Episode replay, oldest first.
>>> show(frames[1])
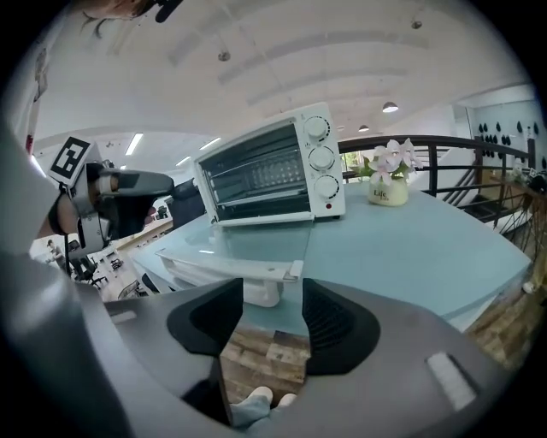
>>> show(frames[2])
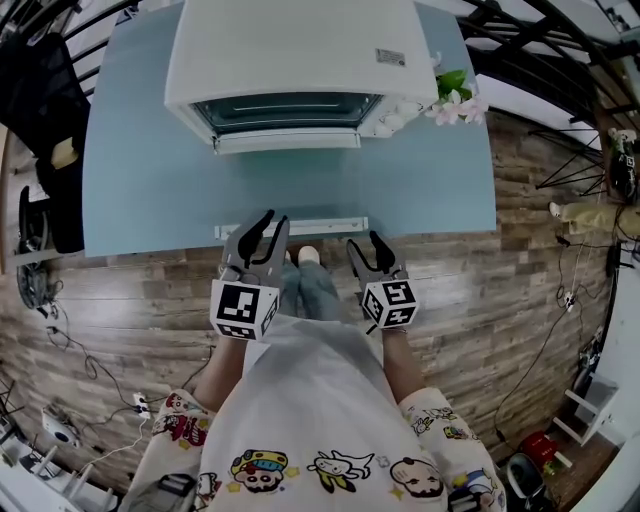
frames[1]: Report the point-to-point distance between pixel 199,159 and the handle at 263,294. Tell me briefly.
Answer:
About 16.2 in, straight-line.
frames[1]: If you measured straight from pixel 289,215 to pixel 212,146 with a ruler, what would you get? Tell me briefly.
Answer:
Roughly 11.5 in in a straight line.
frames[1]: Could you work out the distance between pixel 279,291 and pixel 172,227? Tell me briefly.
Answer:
Estimated: 60.8 in.
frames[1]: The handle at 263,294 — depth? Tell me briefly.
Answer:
Roughly 5.3 in from the viewpoint.
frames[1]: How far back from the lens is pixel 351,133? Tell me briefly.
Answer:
Depth: 173.5 in.
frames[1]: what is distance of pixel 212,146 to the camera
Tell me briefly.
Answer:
It's about 12.7 in away.
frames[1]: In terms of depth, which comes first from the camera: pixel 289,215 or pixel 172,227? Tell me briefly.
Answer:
Pixel 289,215 is closer to the camera.
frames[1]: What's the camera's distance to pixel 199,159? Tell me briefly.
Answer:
Roughly 14.0 in from the viewpoint.
